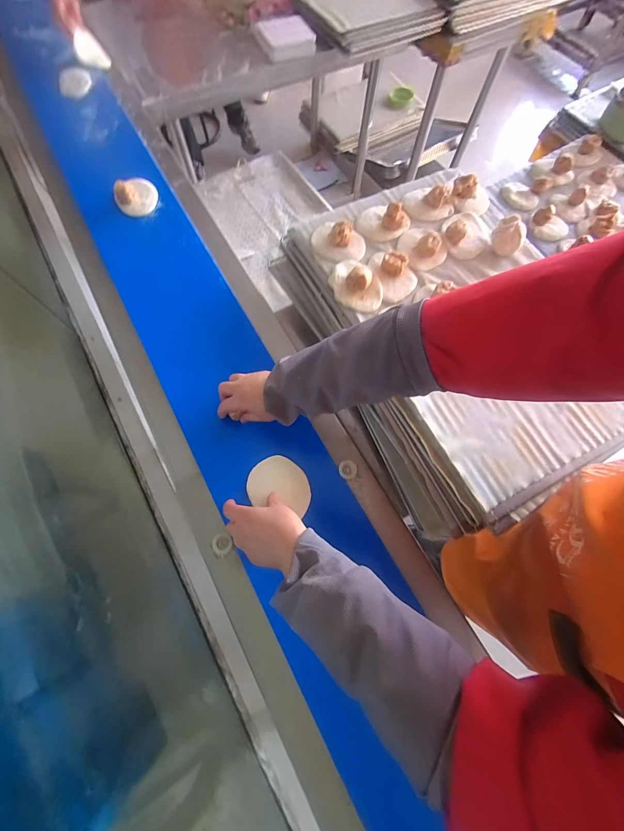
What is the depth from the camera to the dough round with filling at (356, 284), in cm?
52.6
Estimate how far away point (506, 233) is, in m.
0.532
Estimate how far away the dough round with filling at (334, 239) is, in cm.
56.3
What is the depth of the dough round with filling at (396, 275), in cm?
54.2
